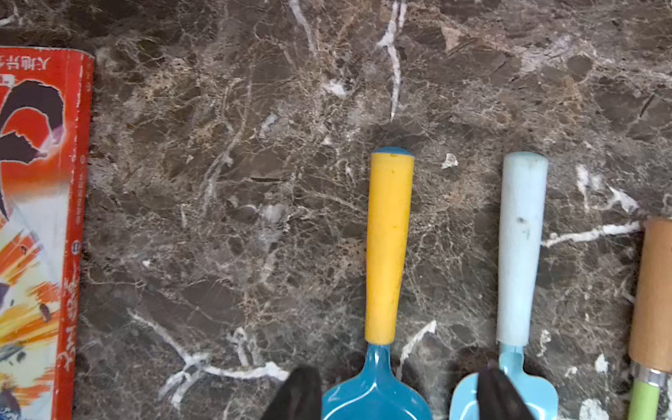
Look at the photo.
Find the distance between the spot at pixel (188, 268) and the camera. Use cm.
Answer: 27.5 cm
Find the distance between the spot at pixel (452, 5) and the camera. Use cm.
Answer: 25.5 cm
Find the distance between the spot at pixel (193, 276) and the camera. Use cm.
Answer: 27.5 cm
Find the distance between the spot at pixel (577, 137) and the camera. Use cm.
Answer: 25.0 cm
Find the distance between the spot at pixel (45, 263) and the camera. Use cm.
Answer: 26.6 cm
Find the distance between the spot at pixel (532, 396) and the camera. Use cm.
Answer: 24.8 cm
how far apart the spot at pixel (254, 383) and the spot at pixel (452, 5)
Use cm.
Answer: 24.5 cm
